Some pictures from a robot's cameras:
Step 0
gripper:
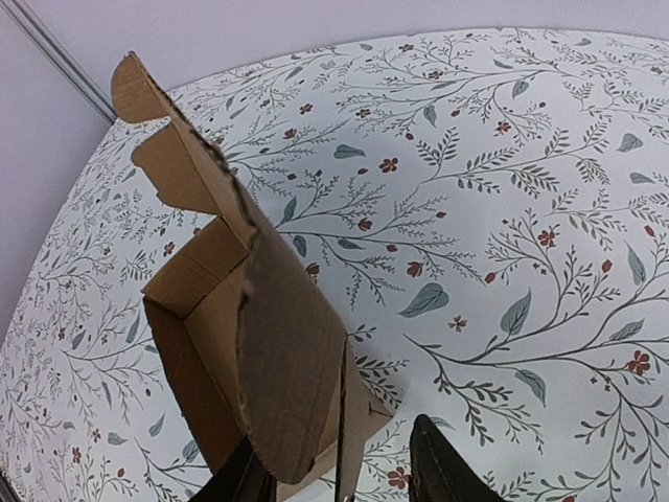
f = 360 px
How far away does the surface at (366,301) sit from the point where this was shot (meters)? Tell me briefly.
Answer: Around 0.243 metres.
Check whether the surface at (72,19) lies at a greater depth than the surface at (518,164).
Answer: Yes
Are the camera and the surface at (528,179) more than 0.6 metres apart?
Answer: No
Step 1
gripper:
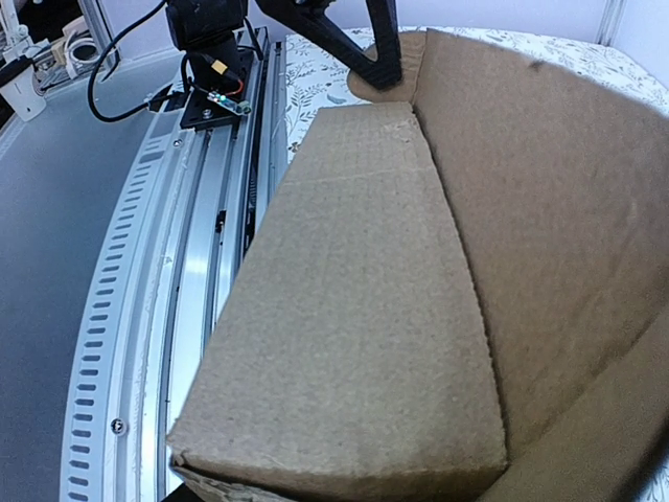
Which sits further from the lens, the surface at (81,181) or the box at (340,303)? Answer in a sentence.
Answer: The surface at (81,181) lies farther out.
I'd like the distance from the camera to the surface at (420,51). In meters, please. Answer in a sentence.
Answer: The depth is 0.162 metres.
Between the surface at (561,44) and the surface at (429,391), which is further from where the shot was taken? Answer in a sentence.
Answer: The surface at (561,44) is further.
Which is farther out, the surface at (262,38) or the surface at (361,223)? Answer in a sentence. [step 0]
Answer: My answer is the surface at (262,38).
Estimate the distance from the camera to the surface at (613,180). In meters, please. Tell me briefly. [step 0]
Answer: Depth: 0.215 metres.
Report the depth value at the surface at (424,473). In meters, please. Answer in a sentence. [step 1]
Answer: It's about 0.048 metres away.
